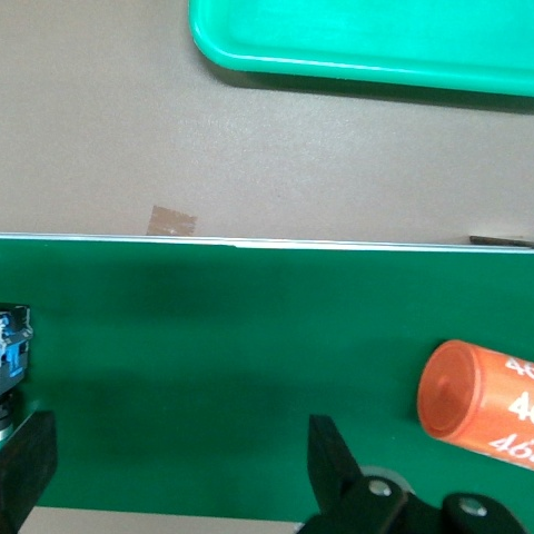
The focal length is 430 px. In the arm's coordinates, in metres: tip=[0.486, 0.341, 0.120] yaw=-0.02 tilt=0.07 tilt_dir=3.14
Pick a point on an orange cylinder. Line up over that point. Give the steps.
Orange cylinder: at (496, 405)
Going straight down, the gripper lands at: (199, 373)
Gap right in the picture: about 0.126 m
Gap up in the picture: about 0.001 m
Picture right, in the arm's axes = (cos(yaw), sin(yaw)) = (cos(-0.02), sin(-0.02)) = (1.000, -0.020)
Picture up, in the arm's axes = (-sin(yaw), cos(yaw)) = (0.020, 1.000)
Move = gap right * picture right + gap up * picture up = 0.126 * (1.000, -0.020) + 0.001 * (0.020, 1.000) = (0.126, -0.002) m
New position = tip + move = (0.486, 0.341) + (0.126, -0.002) = (0.612, 0.339) m
Distance to move = sqrt(0.126^2 + (-0.002)^2) = 0.126 m
Lined up already (within 0.02 m)? 0.126 >= 0.02, so no
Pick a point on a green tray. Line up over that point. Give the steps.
Green tray: at (470, 45)
Going straight down, the gripper lands at: (199, 373)
Gap right in the picture: about 0.157 m
Gap up in the picture: about 0.179 m
Picture right, in the arm's axes = (cos(yaw), sin(yaw)) = (cos(-0.02), sin(-0.02)) = (1.000, -0.020)
Picture up, in the arm's axes = (-sin(yaw), cos(yaw)) = (0.020, 1.000)
Move = gap right * picture right + gap up * picture up = 0.157 * (1.000, -0.020) + 0.179 * (0.020, 1.000) = (0.161, 0.176) m
New position = tip + move = (0.486, 0.341) + (0.161, 0.176) = (0.647, 0.517) m
Distance to move = sqrt(0.161^2 + 0.176^2) = 0.239 m
Lined up already (within 0.02 m)? 0.239 >= 0.02, so no
